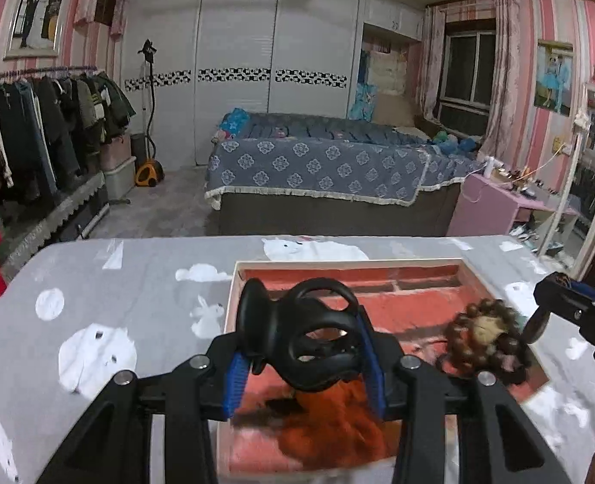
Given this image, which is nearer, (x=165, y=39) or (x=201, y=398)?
(x=201, y=398)

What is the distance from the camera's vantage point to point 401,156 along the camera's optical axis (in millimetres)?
1435

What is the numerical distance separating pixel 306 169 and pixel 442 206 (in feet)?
3.393

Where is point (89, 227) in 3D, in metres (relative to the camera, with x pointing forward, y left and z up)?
(1.680, 1.707, 0.123)

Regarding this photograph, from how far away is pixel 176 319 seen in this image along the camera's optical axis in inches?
10.54

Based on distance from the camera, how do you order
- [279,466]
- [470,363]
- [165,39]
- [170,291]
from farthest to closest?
1. [165,39]
2. [170,291]
3. [470,363]
4. [279,466]

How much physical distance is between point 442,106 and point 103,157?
157.55 inches

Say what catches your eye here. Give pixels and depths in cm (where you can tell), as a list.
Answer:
- pale charm [486,341]: 22.3 cm
- red-lined jewelry tray [471,281]: 32.5 cm
- bed [325,167]: 138.8 cm
- clothes rack [23,132]

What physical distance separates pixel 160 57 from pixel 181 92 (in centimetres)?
58.7

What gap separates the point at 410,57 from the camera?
2.842m

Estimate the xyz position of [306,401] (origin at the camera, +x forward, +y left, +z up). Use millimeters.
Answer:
(156, -6, -108)

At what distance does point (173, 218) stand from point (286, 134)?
4.190 ft

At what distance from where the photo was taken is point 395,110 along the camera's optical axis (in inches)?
122.65

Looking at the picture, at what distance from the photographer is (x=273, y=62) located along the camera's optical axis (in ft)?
8.691

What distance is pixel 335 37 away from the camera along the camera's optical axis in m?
2.550

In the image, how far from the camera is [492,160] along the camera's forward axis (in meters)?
1.461

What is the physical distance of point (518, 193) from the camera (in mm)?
1325

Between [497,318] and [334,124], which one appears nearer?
[497,318]
